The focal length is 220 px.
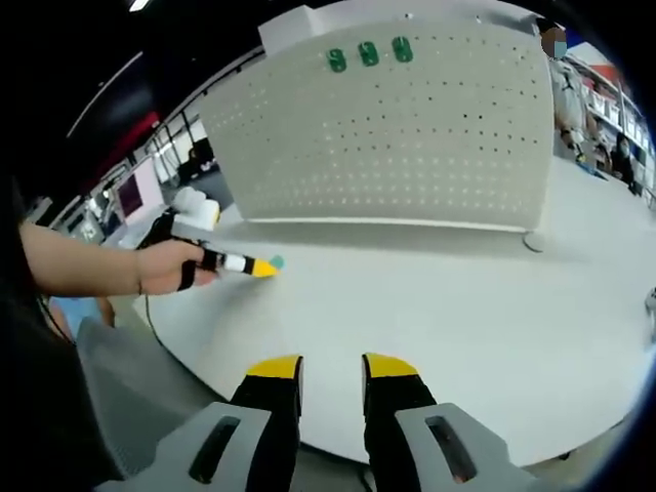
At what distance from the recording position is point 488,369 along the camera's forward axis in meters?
0.16

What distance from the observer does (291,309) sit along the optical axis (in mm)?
304

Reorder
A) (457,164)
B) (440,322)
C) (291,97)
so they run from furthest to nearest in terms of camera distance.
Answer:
(291,97) > (457,164) > (440,322)

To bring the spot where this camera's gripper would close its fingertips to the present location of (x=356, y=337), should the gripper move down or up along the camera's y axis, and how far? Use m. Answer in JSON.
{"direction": "down", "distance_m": 0.045}

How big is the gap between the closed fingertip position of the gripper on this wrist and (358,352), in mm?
119

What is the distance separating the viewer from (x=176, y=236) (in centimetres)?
24.6

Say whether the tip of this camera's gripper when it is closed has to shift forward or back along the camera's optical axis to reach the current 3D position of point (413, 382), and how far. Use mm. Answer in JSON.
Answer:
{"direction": "back", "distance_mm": 57}

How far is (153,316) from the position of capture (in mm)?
362

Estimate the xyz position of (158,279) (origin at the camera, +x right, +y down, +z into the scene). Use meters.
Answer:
(-0.229, 0.034, 0.219)

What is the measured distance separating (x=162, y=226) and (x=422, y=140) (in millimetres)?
409

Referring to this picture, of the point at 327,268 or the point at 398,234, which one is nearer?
the point at 327,268

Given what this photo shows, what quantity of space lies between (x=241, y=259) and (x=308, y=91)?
11.69 inches

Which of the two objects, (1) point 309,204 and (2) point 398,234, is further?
(1) point 309,204

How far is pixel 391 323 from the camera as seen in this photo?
248 mm

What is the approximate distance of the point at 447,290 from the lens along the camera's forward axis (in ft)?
0.85

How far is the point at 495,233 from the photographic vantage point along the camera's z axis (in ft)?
1.03

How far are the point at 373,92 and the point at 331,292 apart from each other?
1.026 ft

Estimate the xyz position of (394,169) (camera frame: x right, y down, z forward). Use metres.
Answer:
(0.105, -0.142, 0.338)

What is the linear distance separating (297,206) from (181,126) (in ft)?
18.76

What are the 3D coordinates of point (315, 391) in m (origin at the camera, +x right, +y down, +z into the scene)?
(-0.018, 0.149, 0.202)

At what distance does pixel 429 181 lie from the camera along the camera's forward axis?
325mm

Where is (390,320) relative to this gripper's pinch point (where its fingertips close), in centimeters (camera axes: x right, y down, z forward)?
(6.0, 2.6, 12.4)

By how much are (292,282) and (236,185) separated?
0.33 m

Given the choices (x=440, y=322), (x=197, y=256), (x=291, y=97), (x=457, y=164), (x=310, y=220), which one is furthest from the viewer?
(x=310, y=220)

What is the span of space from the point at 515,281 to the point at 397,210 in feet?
0.81

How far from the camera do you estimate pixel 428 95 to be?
0.23m
